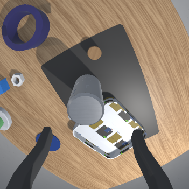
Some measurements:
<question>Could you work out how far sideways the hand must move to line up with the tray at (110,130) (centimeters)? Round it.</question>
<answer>Right by 5 centimeters.</answer>
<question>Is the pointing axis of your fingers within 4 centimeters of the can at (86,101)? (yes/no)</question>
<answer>Yes.</answer>
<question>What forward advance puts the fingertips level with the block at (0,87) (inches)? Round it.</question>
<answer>About 6 inches.</answer>
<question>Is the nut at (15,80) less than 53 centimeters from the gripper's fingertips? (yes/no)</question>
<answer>Yes.</answer>
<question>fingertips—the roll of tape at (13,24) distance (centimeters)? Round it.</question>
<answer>About 30 centimeters.</answer>
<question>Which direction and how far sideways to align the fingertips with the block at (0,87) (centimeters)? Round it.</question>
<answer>Left by 25 centimeters.</answer>
